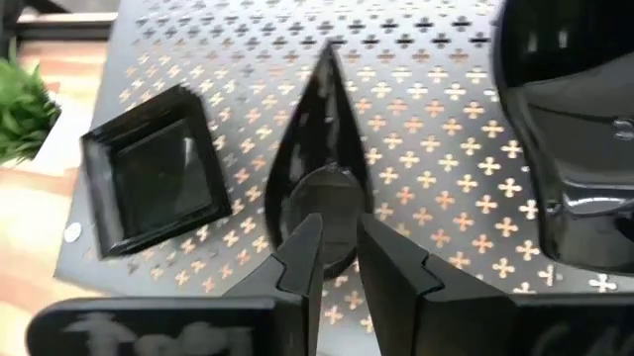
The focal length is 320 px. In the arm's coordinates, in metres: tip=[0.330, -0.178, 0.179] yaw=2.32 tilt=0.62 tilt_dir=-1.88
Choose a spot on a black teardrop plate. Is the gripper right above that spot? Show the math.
Black teardrop plate: at (322, 178)
Where the gripper would land: (366, 230)
Offset right in the image ~ -0.016 m
Offset up in the image ~ 0.022 m
Image right, in the arm's axes = (cos(yaw), sin(yaw)) = (cos(2.32), sin(2.32)) = (-0.681, 0.732)
Image up, in the arm's axes = (-sin(yaw), cos(yaw)) = (-0.732, -0.681)
Move = offset right * image right + offset up * image up = -0.016 * (-0.681, 0.732) + 0.022 * (-0.732, -0.681) = (-0.005, -0.027) m
New position = tip + move = (0.330, -0.178) + (-0.005, -0.027) = (0.325, -0.205) m
Distance to move = sqrt((-0.005)**2 + (-0.027)**2) = 0.027 m
Lined up (within 0.02 m)? 0.027 >= 0.02, so no
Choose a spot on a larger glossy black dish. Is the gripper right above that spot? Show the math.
Larger glossy black dish: at (565, 129)
Where the gripper would land: (366, 230)
Offset right in the image ~ 0.077 m
Offset up in the image ~ 0.037 m
Image right, in the arm's axes = (cos(yaw), sin(yaw)) = (cos(2.32), sin(2.32)) = (-0.681, 0.732)
Image up, in the arm's axes = (-sin(yaw), cos(yaw)) = (-0.732, -0.681)
Move = offset right * image right + offset up * image up = 0.077 * (-0.681, 0.732) + 0.037 * (-0.732, -0.681) = (-0.080, 0.031) m
New position = tip + move = (0.330, -0.178) + (-0.080, 0.031) = (0.250, -0.147) m
Distance to move = sqrt((-0.080)**2 + 0.031**2) = 0.086 m
Lined up (within 0.02 m)? 0.086 >= 0.02, so no
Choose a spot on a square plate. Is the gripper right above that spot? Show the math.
Square plate: at (158, 183)
Where the gripper would land: (366, 230)
Offset right in the image ~ -0.095 m
Offset up in the image ~ 0.021 m
Image right, in the arm's axes = (cos(yaw), sin(yaw)) = (cos(2.32), sin(2.32)) = (-0.681, 0.732)
Image up, in the arm's axes = (-sin(yaw), cos(yaw)) = (-0.732, -0.681)
Move = offset right * image right + offset up * image up = -0.095 * (-0.681, 0.732) + 0.021 * (-0.732, -0.681) = (0.049, -0.084) m
New position = tip + move = (0.330, -0.178) + (0.049, -0.084) = (0.379, -0.262) m
Distance to move = sqrt(0.049**2 + (-0.084)**2) = 0.097 m
Lined up (within 0.02 m)? 0.097 >= 0.02, so no
